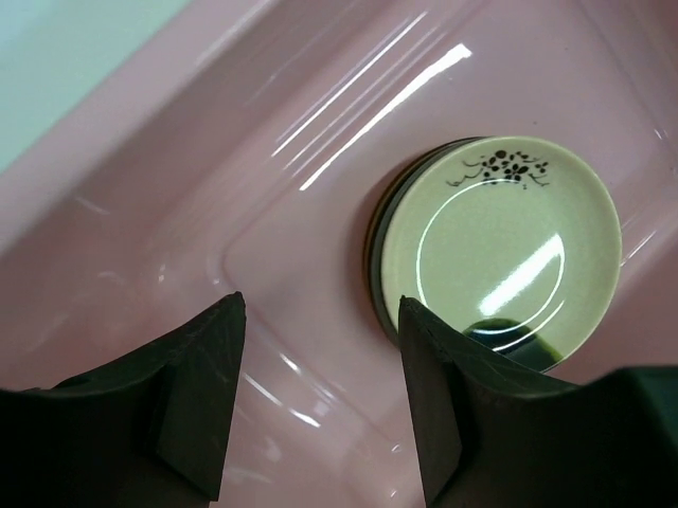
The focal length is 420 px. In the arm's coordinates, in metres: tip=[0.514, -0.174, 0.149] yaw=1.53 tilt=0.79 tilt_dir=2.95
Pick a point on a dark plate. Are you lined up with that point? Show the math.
Dark plate: pixel (373, 228)
Going straight down, the gripper lands at: (303, 265)
Gap right in the image ≈ 0.039 m
Gap up in the image ≈ 0.026 m
Image right, in the arm's axes = (cos(yaw), sin(yaw)) = (cos(1.53), sin(1.53)) = (0.041, 0.999)
Image up, in the arm's axes = (-sin(yaw), cos(yaw)) = (-0.999, 0.041)
Move = gap right × image right + gap up × image up = 0.039 × (0.041, 0.999) + 0.026 × (-0.999, 0.041) = (-0.024, 0.040) m
New position = tip + move = (0.514, -0.174) + (-0.024, 0.040) = (0.490, -0.134) m
Distance to move = √((-0.024)² + 0.040²) = 0.047 m
Lined up (within 0.02 m)? 0.047 ≥ 0.02, so no
